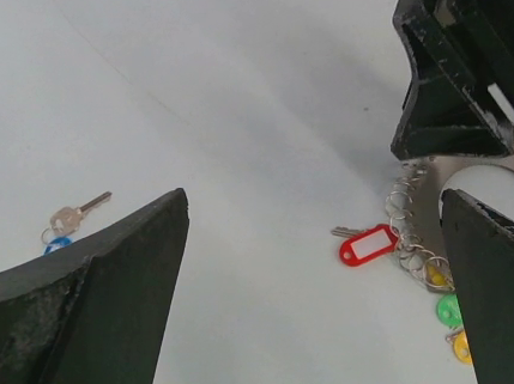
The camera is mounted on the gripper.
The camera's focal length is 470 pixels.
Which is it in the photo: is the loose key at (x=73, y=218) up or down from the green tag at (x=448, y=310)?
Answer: up
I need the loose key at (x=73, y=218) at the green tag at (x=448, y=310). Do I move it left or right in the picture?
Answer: right
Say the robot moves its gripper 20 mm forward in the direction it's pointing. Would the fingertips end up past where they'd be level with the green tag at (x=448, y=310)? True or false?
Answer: false
